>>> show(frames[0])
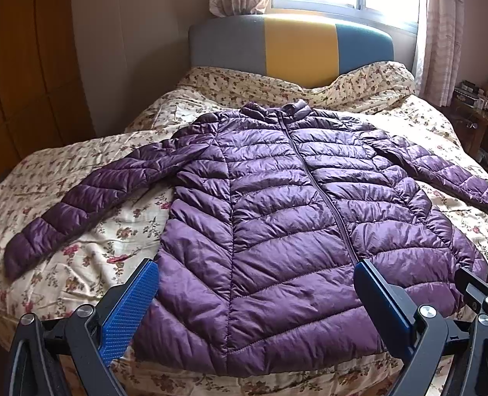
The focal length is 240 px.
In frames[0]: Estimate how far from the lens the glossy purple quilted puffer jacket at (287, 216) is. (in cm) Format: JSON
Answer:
{"result_cm": 30.8}
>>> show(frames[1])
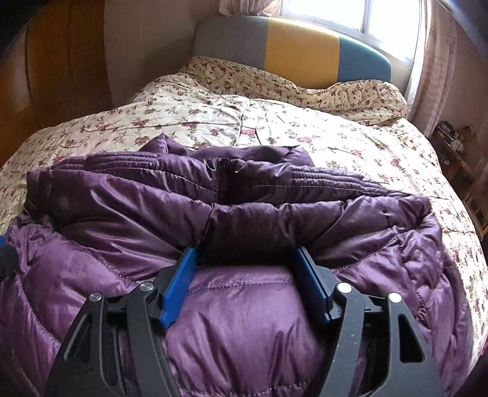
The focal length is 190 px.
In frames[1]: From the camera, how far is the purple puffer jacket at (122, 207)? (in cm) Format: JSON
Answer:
{"result_cm": 9.9}
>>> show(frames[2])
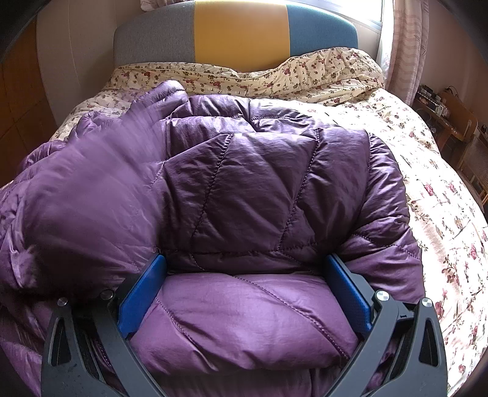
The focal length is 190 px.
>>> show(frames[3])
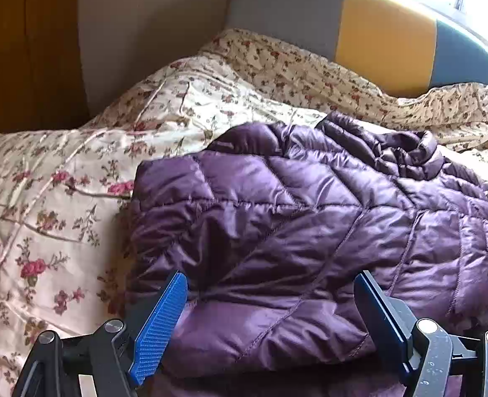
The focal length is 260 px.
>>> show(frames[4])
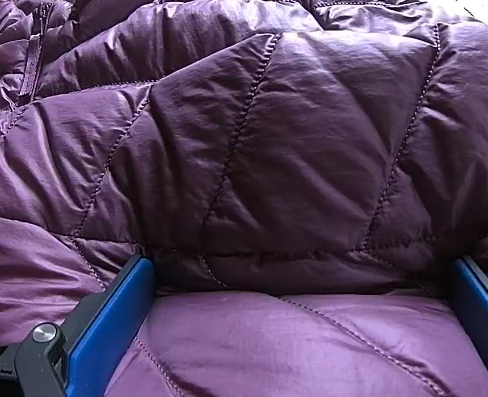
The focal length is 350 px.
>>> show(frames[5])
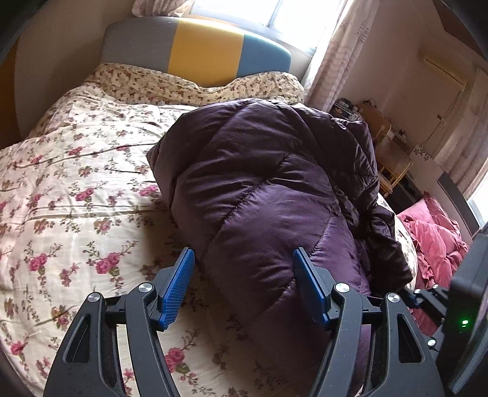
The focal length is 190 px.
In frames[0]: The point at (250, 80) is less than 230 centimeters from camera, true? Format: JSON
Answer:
{"result": true}
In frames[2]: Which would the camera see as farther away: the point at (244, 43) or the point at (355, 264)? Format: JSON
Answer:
{"result": "point at (244, 43)"}
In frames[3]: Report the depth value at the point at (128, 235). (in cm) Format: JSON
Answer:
{"result_cm": 20.7}
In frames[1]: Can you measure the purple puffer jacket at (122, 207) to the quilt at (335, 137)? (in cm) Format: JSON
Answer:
{"result_cm": 34.8}
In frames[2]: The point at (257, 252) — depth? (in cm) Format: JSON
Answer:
{"result_cm": 9.3}
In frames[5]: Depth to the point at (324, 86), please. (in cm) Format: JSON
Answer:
{"result_cm": 116.9}
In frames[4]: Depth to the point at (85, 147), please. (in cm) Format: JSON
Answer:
{"result_cm": 11.4}
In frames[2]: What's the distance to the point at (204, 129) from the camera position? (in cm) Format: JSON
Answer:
{"result_cm": 13.8}
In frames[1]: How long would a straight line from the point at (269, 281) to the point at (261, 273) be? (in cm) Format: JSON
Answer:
{"result_cm": 0.9}
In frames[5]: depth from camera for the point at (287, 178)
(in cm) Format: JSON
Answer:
{"result_cm": 14.6}
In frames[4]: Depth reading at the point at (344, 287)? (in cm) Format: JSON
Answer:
{"result_cm": 9.4}
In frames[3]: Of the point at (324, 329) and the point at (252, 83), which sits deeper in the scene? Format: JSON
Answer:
{"result": "point at (252, 83)"}
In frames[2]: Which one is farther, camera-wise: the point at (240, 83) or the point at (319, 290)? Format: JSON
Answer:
{"result": "point at (240, 83)"}
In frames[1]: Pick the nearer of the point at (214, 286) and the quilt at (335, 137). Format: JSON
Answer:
{"result": "point at (214, 286)"}
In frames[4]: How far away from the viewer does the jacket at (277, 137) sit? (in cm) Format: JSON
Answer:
{"result_cm": 9.5}
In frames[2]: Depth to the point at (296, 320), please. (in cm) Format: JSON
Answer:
{"result_cm": 6.5}
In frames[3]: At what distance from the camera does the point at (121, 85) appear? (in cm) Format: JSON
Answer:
{"result_cm": 124.9}
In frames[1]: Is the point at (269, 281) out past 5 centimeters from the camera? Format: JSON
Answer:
{"result": true}
